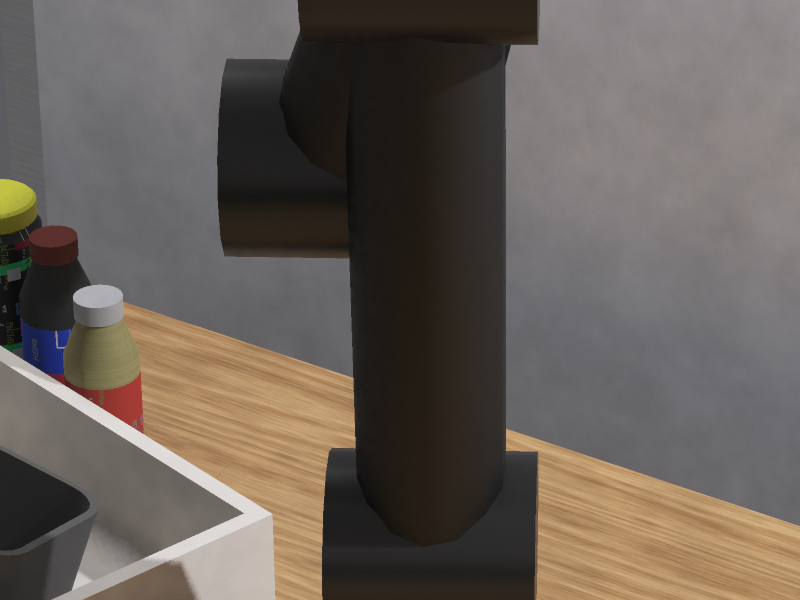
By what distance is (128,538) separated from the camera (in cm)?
209.2

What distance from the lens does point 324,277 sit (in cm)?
247.6

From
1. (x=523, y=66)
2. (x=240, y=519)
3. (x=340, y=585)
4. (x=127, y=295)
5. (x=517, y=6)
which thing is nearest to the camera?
(x=517, y=6)

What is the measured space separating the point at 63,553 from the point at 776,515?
0.57 m

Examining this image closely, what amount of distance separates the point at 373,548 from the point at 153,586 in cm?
18.2

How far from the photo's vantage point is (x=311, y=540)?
2.10 meters

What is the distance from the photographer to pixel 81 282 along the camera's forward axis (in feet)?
7.12

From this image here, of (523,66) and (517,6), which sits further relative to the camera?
(523,66)

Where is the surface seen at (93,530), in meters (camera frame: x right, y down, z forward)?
(-0.184, 0.139, 2.105)

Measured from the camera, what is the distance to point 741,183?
7.319 ft

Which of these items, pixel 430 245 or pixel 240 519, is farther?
pixel 240 519

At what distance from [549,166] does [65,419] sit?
0.40 metres

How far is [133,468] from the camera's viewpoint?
2.06 meters

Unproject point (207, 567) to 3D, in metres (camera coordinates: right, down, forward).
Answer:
(-0.108, 0.150, 1.961)

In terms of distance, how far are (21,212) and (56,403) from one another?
0.14 meters

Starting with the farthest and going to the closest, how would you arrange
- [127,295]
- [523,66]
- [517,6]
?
[127,295] > [523,66] > [517,6]

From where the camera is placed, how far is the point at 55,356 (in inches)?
85.68

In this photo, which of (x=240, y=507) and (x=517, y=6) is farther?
(x=240, y=507)

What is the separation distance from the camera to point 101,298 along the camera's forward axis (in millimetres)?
2101

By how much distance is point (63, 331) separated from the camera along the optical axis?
7.114ft

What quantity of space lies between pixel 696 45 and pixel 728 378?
0.765 ft

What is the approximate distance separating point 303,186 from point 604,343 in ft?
2.16

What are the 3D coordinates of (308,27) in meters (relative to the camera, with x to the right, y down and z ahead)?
(-0.042, -0.126, 1.619)
